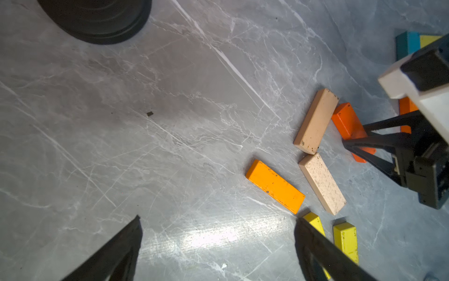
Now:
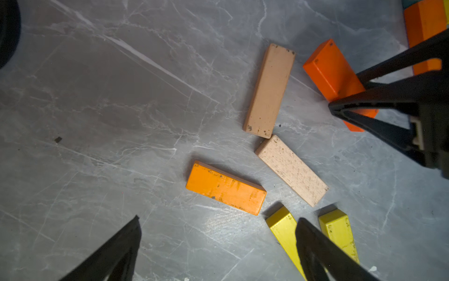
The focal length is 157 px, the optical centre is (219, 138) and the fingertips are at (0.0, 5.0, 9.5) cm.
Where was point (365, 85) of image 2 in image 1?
[368, 133]
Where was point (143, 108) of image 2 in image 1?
[225, 107]
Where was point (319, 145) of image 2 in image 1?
[341, 168]
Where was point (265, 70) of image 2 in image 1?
[318, 104]
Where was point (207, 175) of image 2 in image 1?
[267, 172]
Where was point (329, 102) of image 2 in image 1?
[344, 140]
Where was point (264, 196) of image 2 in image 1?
[303, 199]
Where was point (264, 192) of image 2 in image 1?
[303, 195]
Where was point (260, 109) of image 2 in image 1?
[312, 131]
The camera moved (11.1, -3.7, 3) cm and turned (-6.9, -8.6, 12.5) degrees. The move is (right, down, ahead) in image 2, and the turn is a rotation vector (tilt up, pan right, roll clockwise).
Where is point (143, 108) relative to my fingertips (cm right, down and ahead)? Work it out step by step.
In image 1: (225, 107)
Lens distortion: small
With the camera's turn undone = (225, 107) rotated by (6.9, 8.6, -12.5) degrees = (240, 83)
Disparity in x = 240 - 143 = 97 px
Pixels from centre = 240 - 219 = 21 px
Depth = (focal length * move right - pixels from centre * move ahead) / disparity = (157 * 11.1 - 21 * 3) / 97 = (1742.7 - 63) / 97 = 1679.7 / 97 = 17.3 cm
Right of the camera ≈ -8.4 cm
Down from the camera ≈ -3.1 cm
From the fingertips = (right, down, depth) - fingertips = (-8.4, -3.1, 17.3) - (0.0, 5.0, 9.5) = (-8.4, -8.1, 7.8) cm
Between the fingers? no
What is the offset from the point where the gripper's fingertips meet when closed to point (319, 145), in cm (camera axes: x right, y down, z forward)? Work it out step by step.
In image 1: (341, 168)
Lens distortion: small
With the camera's turn undone = (341, 168) rotated by (6.9, 8.6, -12.5) degrees = (385, 118)
Disparity in x = 385 - 319 = 66 px
Pixels from centre = 385 - 219 = 166 px
Depth = (focal length * move right - pixels from centre * move ahead) / disparity = (157 * 11.1 - 166 * 3) / 66 = (1742.7 - 498) / 66 = 1244.7 / 66 = 18.9 cm
Right of the camera = (x - centre x) * depth / focal length = (319 - 219) * 18.9 / 157 = 12.0 cm
Down from the camera = (y - centre y) * depth / focal length = (145 - 138) * 18.9 / 157 = 0.8 cm
From the fingertips = (right, down, depth) - fingertips = (12.0, 0.8, 18.9) - (0.0, 5.0, 9.5) = (12.0, -4.2, 9.4) cm
Between the fingers? no
